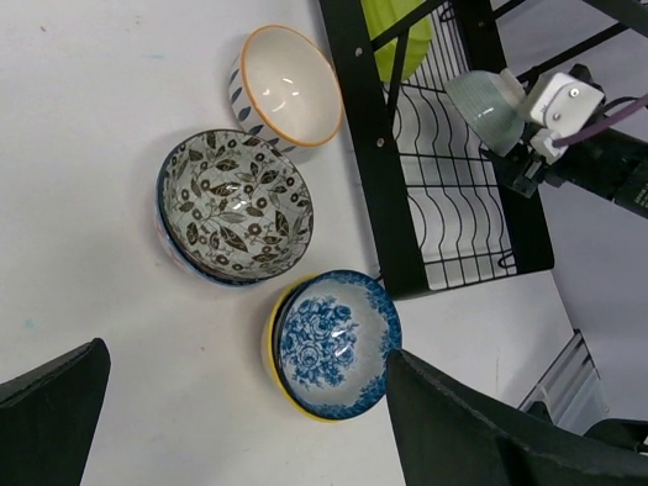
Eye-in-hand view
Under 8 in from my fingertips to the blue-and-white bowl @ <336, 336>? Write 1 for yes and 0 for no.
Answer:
0
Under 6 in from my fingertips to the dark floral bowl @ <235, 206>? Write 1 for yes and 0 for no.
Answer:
0
